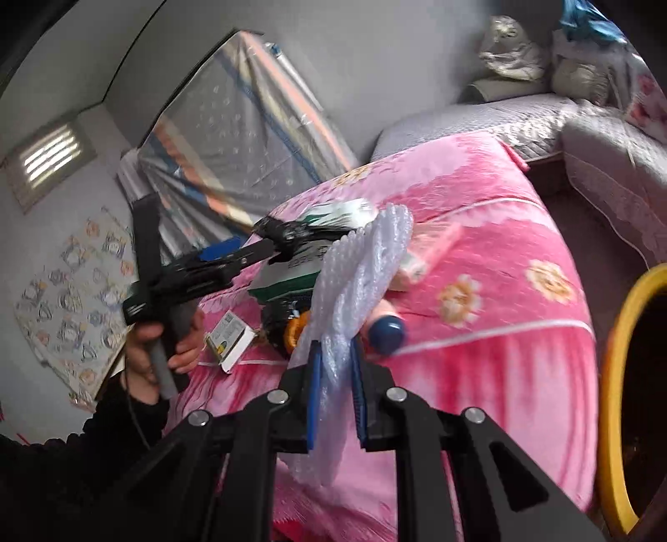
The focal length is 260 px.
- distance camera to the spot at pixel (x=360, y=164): 159.8 centimetres
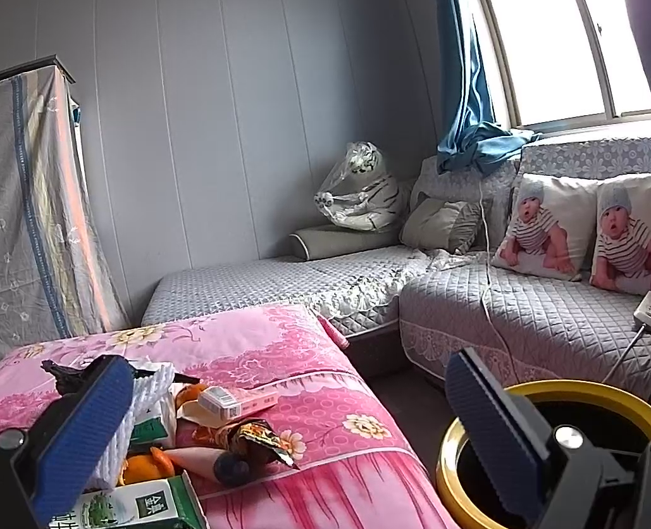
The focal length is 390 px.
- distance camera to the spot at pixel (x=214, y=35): 197.1 centimetres
